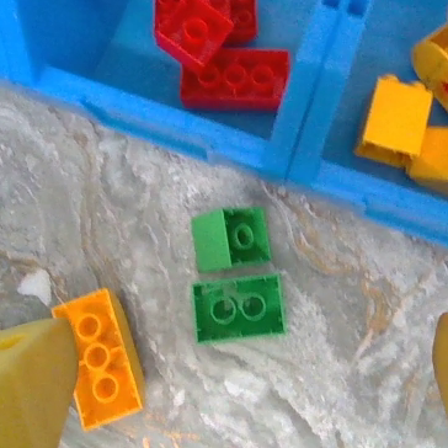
Along the viewing direction, how far away is the green brick at (233, 308) in mm?
Answer:
254
What's the actual width across the green brick at (233, 308) in mm?
Answer:
31
How much does the green brick at (233, 308) measure along its longest side in mm?
Answer:
46
